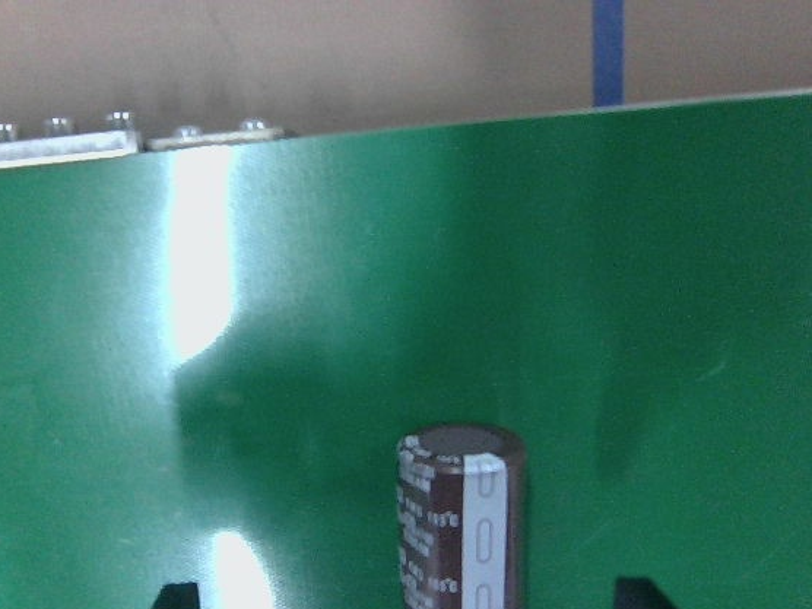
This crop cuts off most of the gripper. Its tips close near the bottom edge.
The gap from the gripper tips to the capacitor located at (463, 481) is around 0.031 m.
